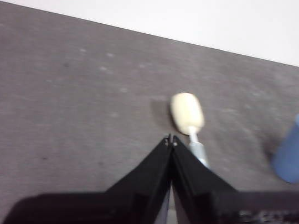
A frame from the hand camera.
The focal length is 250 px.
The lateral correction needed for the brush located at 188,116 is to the right.
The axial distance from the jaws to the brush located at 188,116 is 0.289 meters.
